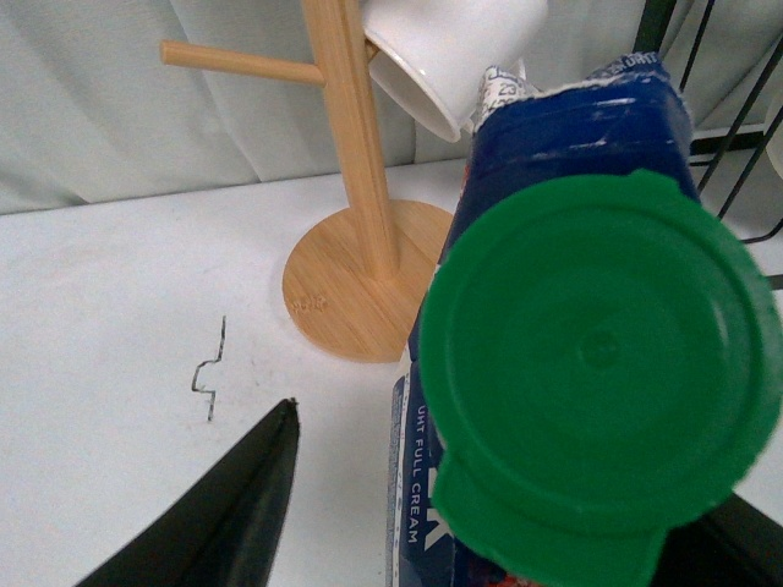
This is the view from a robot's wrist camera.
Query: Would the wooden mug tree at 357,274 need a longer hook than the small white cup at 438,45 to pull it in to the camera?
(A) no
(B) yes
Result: B
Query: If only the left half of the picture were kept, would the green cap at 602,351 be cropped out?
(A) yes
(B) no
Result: A
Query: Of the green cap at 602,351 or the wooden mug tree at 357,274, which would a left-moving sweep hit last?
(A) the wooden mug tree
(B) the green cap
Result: A
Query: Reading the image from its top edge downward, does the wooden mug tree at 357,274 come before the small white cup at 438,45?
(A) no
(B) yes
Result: A
